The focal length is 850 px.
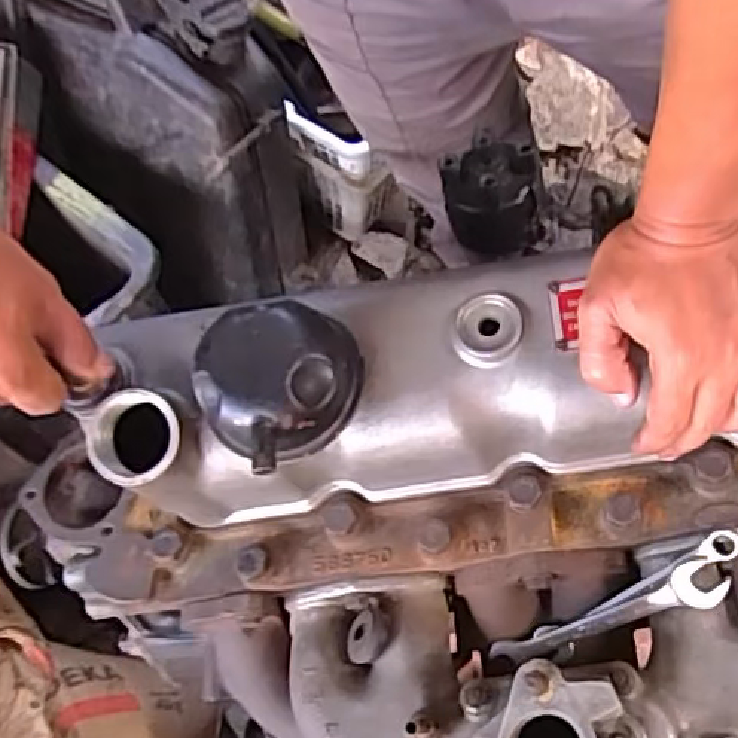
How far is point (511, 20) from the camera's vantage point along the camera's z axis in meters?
0.596

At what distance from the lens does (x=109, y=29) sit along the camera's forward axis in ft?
2.957

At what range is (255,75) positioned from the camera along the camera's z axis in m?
0.905

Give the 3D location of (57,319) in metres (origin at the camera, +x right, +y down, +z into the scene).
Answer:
(-0.143, -0.022, 0.451)

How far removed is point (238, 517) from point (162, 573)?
0.200ft

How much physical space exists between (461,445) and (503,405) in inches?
1.34

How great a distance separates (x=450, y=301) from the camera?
0.460 metres

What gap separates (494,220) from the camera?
595 millimetres

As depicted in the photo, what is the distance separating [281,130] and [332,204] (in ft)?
0.596

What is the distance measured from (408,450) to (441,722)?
0.153 metres

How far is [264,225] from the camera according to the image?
39.26 inches

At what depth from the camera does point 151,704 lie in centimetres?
91.1

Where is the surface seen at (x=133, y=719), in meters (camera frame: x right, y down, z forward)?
(-0.219, 0.346, 0.876)

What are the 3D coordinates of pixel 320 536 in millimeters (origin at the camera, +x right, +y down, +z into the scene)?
(-24, 104, 529)

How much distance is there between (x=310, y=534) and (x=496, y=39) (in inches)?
15.97

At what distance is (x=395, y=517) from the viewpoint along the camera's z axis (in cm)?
52.1

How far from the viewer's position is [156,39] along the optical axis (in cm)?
89.0
